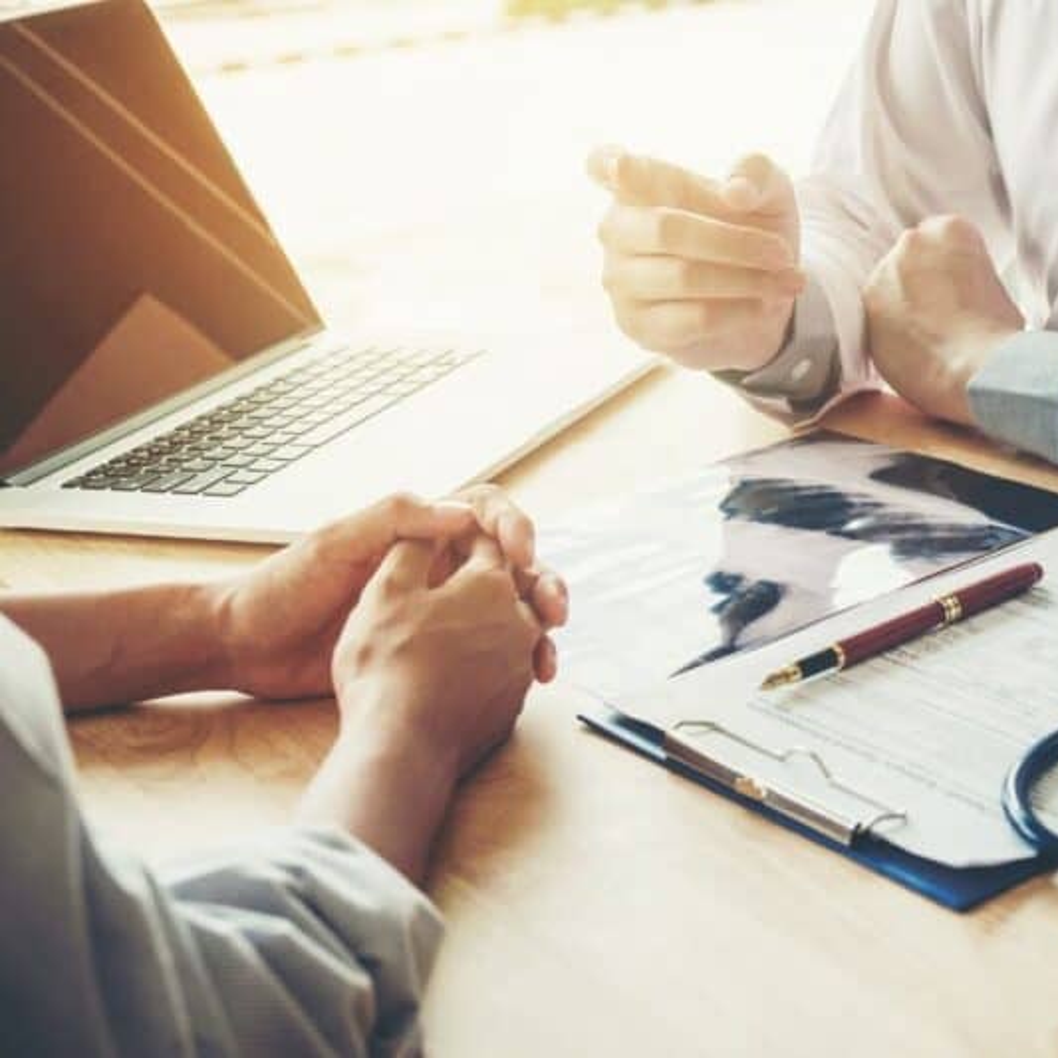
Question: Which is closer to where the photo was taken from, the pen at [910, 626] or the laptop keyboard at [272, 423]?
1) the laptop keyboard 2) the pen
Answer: 2) the pen

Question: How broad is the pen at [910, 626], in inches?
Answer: 0.4 inches

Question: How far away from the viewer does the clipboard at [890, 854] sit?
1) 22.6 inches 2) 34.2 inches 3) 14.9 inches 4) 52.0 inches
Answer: 2) 34.2 inches

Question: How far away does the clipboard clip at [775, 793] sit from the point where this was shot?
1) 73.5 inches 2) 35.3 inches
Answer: 2) 35.3 inches

